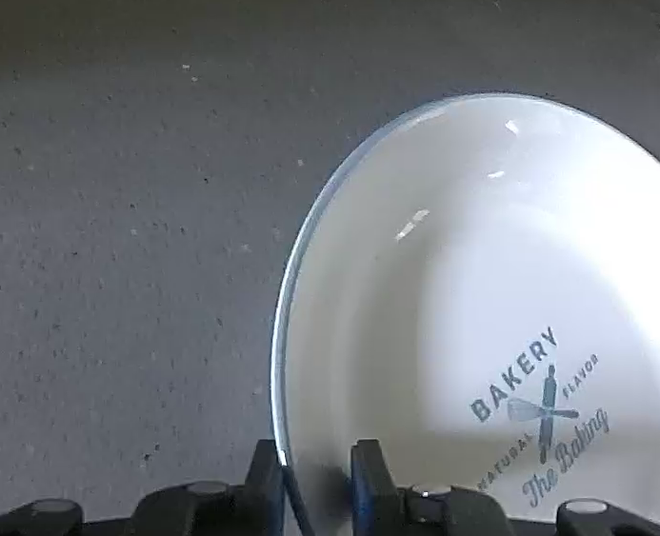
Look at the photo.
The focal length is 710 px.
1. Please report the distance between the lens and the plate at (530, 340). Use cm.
Roughly 20.6 cm.
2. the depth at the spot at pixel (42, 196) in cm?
The camera is 17.3 cm from the spot at pixel (42, 196).
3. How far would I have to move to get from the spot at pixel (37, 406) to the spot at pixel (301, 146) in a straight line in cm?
Roughly 10.5 cm in a straight line.
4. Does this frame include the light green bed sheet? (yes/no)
no
